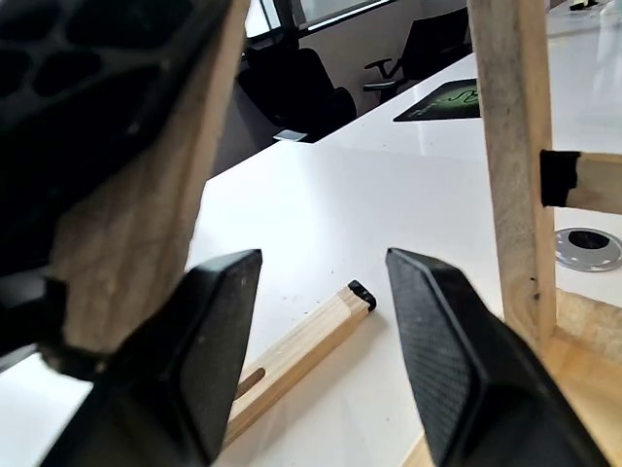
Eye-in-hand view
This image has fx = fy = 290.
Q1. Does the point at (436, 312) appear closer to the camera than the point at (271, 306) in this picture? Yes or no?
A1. Yes

